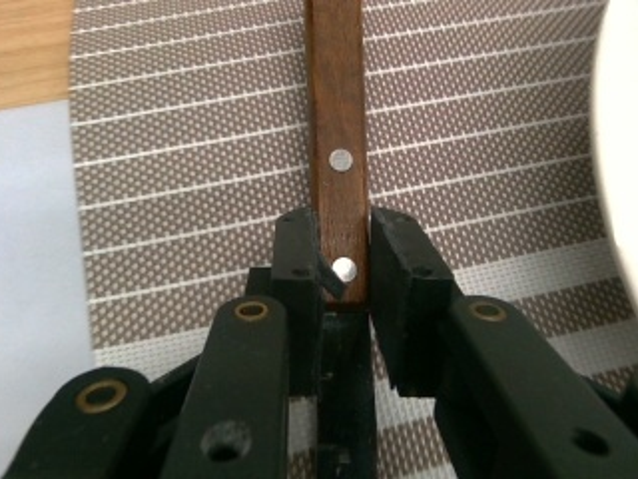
the brown wooden handle @ <339, 120> depth from viewpoint = 10.5 cm.
nearest to cam (the surface at <477, 324>|the surface at <467, 238>) = The surface at <477, 324>.
the brown wooden handle @ <339, 120>–the striped placemat @ <196, 180> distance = 4.5 cm.
